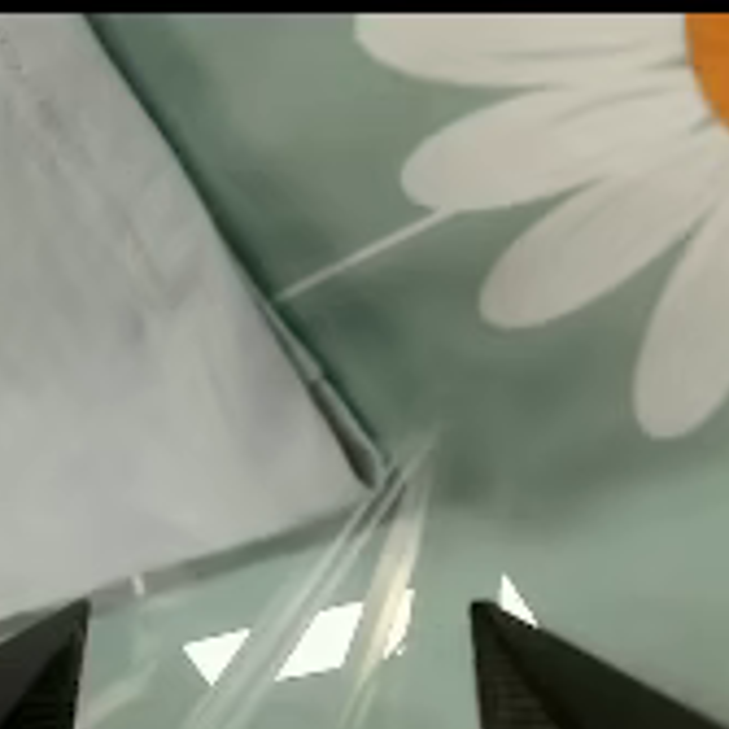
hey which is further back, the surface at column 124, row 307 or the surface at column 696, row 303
The surface at column 124, row 307
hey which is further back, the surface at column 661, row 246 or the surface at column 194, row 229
The surface at column 194, row 229
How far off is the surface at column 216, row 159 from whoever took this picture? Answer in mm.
Roughly 167 millimetres
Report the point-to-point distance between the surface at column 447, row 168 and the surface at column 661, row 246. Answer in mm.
Roughly 33 millimetres
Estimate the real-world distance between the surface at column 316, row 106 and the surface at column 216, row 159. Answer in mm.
Roughly 21 millimetres
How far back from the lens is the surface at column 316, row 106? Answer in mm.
Roughly 155 millimetres
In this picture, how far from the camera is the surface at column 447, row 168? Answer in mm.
Roughly 153 millimetres
